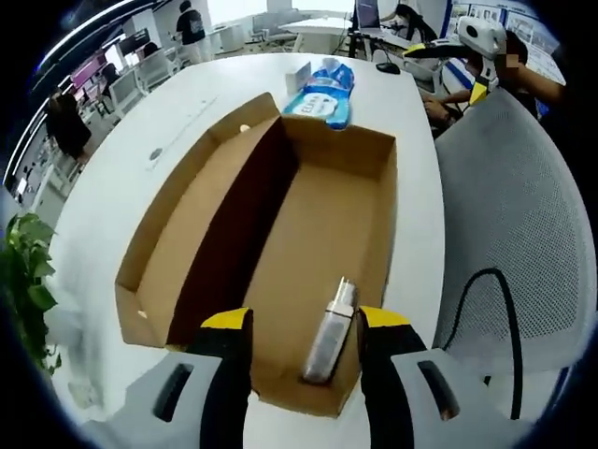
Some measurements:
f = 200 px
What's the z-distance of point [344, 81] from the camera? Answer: The depth of point [344, 81] is 14.8 inches.
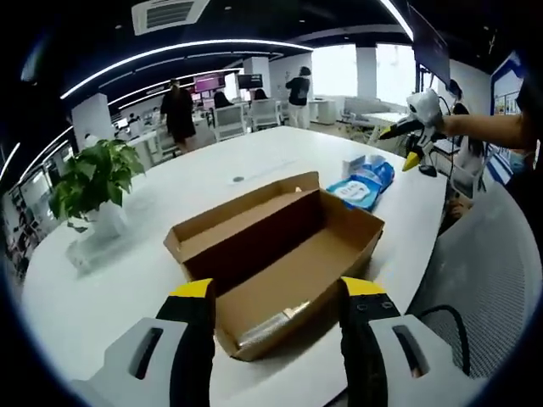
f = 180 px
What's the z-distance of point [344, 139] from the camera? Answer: The depth of point [344, 139] is 36.9 inches.
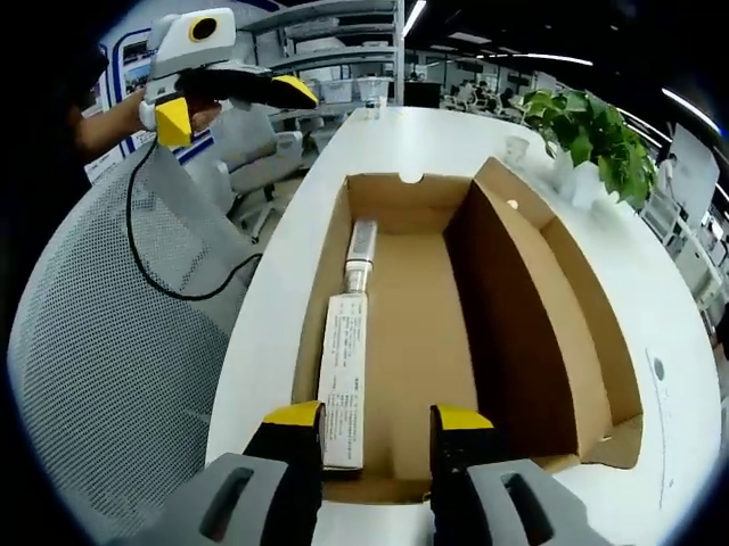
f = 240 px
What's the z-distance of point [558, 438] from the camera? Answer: The depth of point [558, 438] is 3.6 inches.
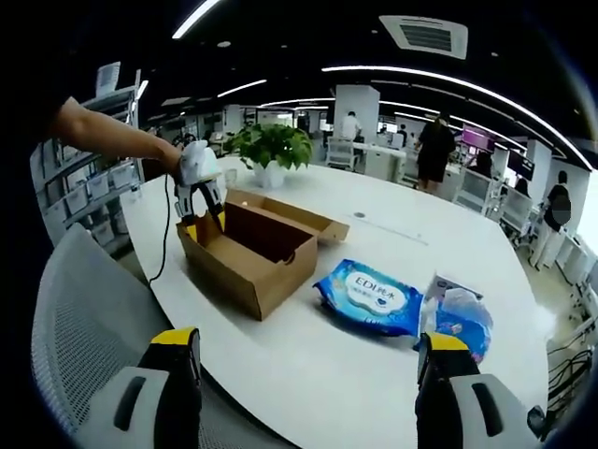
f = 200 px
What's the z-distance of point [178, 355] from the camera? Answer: The depth of point [178, 355] is 2.6 inches.
